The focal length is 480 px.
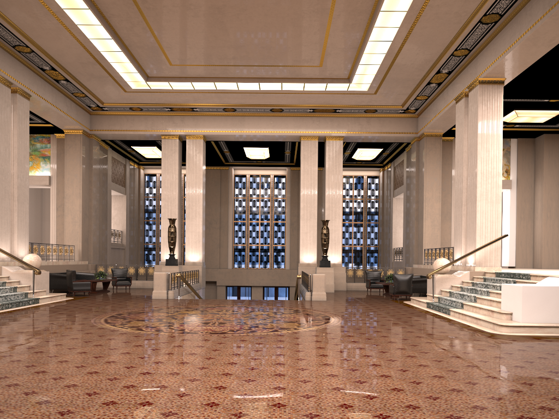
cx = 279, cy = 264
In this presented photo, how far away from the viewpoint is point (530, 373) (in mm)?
5367

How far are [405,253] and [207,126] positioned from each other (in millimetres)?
10366

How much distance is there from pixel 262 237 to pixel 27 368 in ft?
72.8

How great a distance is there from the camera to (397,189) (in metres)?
24.0

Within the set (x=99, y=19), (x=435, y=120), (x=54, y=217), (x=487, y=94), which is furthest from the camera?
(x=54, y=217)

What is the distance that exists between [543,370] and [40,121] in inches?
759

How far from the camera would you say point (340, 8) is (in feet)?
38.8

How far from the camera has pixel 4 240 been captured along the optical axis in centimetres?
1395

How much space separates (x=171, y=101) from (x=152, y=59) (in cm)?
366

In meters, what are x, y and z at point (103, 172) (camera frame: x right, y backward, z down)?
(-7.88, -21.53, -4.15)

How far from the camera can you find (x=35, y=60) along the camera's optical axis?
1467 cm

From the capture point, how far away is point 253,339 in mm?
7482

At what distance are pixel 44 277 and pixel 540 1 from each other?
14.4m

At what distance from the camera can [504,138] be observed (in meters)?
19.9

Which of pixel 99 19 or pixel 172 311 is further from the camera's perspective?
pixel 99 19

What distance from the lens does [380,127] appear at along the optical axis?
64.7ft

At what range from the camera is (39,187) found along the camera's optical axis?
67.7 ft

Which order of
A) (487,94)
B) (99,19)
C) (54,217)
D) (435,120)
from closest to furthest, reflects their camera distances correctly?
(99,19), (487,94), (435,120), (54,217)

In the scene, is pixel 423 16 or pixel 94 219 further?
pixel 94 219

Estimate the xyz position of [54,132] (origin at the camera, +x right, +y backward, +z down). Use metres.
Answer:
(-9.18, -19.66, -5.41)

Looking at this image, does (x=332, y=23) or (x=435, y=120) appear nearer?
(x=332, y=23)

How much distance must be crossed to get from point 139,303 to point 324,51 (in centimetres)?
909

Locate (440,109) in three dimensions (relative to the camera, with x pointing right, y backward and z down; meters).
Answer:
(5.65, -16.84, -5.44)
